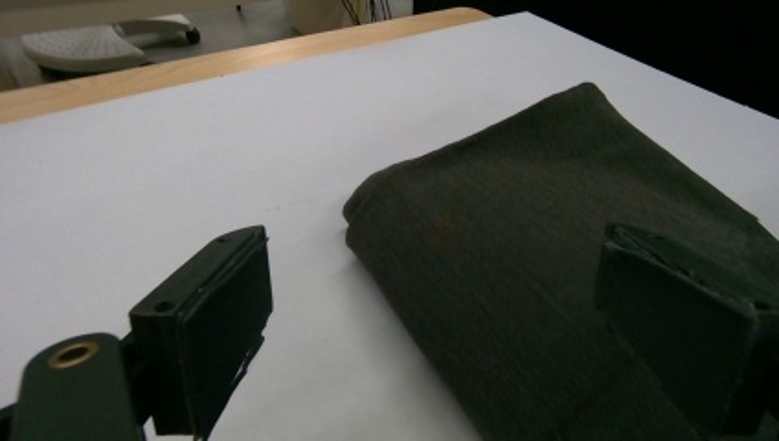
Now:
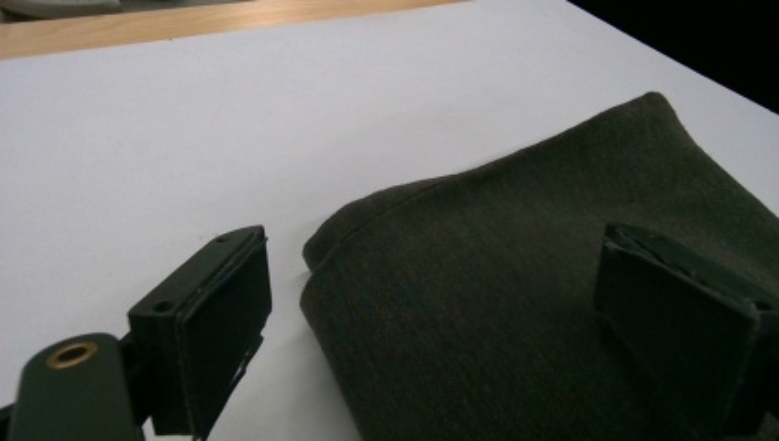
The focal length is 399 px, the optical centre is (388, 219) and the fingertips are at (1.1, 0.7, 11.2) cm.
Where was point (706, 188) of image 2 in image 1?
[627, 145]
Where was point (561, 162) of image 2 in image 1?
[518, 133]
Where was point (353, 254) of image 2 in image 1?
[380, 199]
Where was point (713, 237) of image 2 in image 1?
[634, 178]
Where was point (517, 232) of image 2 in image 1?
[488, 178]
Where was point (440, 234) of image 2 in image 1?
[436, 181]
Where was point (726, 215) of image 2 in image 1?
[643, 163]
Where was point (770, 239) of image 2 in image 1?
[676, 177]
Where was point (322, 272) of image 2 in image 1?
[361, 213]
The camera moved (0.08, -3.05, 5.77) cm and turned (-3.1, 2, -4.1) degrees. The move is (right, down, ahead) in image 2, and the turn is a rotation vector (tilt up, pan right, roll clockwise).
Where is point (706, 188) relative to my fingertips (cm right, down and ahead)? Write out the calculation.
In image 1: (627, 145)
Lens distortion: small
Without the rotation = (627, 145) rotated by (3.1, -2, 4.1) degrees = (616, 141)
Disparity in x = 616 - 706 = -90 px
Pixels from centre = 616 - 388 = 228 px
Depth = (focal length * move right - pixels from centre * move ahead) / disparity = (399 * 0.08 - 228 * 5.77) / (-90) = (31.92 - 1315.56) / (-90) = -1283.64 / (-90) = 14.3 cm
Right of the camera ≈ 11.6 cm
Down from the camera ≈ -1.1 cm
From the fingertips = (right, down, depth) - fingertips = (11.6, -1.1, 14.3) - (1.1, 0.7, 11.2) = (10.5, -1.8, 3.1) cm
Between the fingers? no
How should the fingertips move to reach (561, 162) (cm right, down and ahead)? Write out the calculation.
In image 1: (518, 133)
Lens distortion: small
Without the rotation = (518, 133) rotated by (3.1, -2, 4.1) degrees = (511, 120)
Disparity in x = 511 - 561 = -50 px
Pixels from centre = 511 - 388 = 123 px
Depth = (focal length * move right - pixels from centre * move ahead) / disparity = (399 * 0.08 - 123 * 5.77) / (-50) = (31.92 - 709.71) / (-50) = -677.79 / (-50) = 13.6 cm
Right of the camera = (x - centre x) * depth / focal length = (561 - 388) * 13.6 / 399 = 5.9 cm
Down from the camera = (y - centre y) * depth / focal length = (162 - 219) * 13.6 / 399 = -1.9 cm
From the fingertips = (right, down, depth) - fingertips = (5.9, -1.9, 13.6) - (1.1, 0.7, 11.2) = (4.8, -2.6, 2.4) cm
Between the fingers? no
